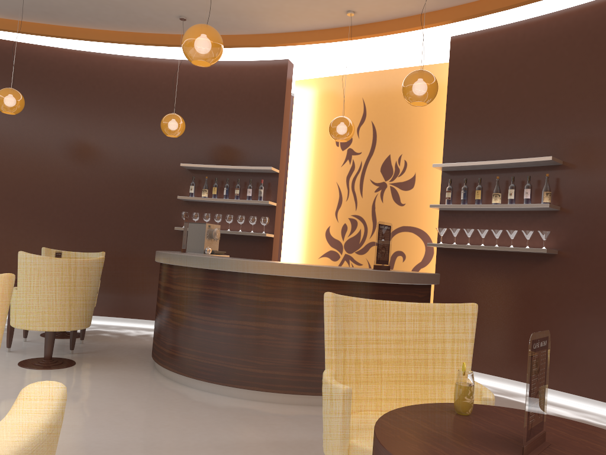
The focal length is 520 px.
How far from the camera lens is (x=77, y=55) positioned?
742cm

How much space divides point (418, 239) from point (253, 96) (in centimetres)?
296

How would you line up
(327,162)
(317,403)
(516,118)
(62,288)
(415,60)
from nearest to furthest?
(317,403) → (62,288) → (516,118) → (415,60) → (327,162)

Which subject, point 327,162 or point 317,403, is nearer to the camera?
point 317,403

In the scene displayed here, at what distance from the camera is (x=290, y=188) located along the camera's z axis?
7.86 meters

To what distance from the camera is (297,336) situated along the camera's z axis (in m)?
4.11

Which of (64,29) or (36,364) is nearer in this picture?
(36,364)

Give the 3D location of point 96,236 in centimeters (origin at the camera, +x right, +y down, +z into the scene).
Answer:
(-288, 13, 734)

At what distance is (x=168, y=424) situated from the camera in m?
3.44

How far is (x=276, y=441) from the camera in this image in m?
3.29

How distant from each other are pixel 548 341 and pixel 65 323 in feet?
13.6

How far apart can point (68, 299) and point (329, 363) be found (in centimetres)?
308

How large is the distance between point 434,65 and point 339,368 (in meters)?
5.49

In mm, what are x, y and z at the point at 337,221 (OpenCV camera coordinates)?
(481, -79, 7418)

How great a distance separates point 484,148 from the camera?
222 inches

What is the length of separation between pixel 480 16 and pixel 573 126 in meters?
1.57

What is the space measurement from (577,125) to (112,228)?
5868 millimetres

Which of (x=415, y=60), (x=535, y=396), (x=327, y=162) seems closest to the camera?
(x=535, y=396)

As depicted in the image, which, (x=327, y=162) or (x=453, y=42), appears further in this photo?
(x=327, y=162)

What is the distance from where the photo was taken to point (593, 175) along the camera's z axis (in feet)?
15.9

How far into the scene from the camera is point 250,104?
725cm

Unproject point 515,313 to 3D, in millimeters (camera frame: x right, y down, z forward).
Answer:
(2135, 858, 5265)

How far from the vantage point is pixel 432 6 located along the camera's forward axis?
5757 mm
